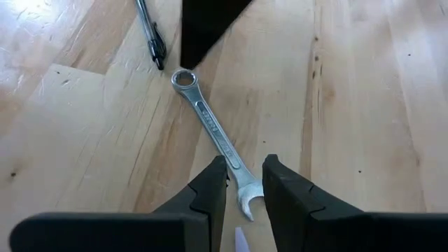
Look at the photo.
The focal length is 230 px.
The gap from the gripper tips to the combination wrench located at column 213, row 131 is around 6.8 cm.
